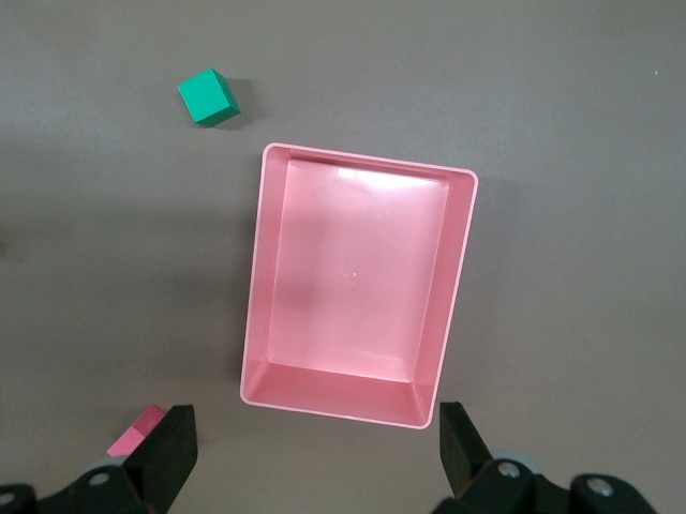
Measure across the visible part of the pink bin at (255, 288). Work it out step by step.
Physical size ≈ 24.5 cm
Opposite edges: (252, 273), (455, 301)
Size in the image = √((455 - 252)² + (301 - 273)²) = 205 px
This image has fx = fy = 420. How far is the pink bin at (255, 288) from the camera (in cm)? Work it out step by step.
Depth = focal length · physical size / size in the image = 420 · 24.5 / 205 = 50.2 cm
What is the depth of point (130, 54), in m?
0.545
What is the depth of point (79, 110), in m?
0.562
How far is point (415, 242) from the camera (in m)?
0.574
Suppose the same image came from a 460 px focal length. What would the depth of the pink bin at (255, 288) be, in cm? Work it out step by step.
Depth = focal length · physical size / size in the image = 460 · 24.5 / 205 = 55.0 cm
